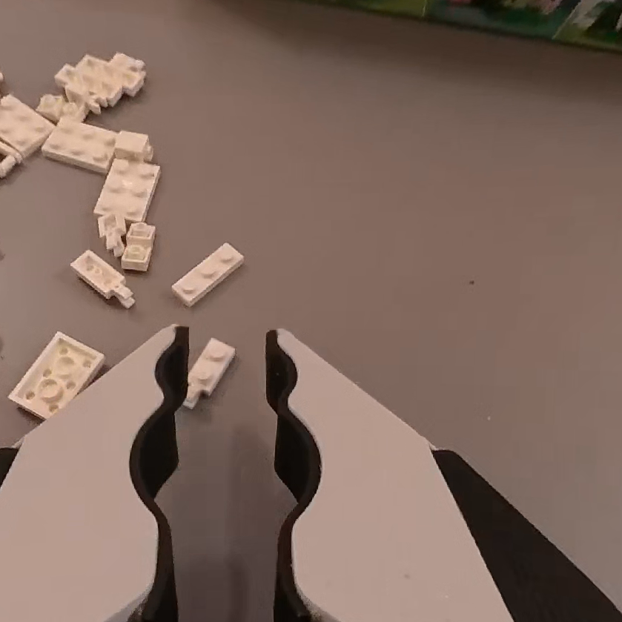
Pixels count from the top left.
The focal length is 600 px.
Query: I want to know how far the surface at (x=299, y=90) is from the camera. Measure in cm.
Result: It's roughly 23.6 cm from the lens.
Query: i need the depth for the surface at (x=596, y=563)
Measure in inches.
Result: I'd estimate 6.2 in.
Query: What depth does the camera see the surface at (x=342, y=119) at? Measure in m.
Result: 0.231 m or so.
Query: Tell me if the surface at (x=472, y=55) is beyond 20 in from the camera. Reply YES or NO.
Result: NO.
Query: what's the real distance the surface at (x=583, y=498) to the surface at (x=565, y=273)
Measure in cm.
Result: Roughly 7.3 cm in a straight line.
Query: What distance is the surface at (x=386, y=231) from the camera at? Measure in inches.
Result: Depth: 8.1 in.
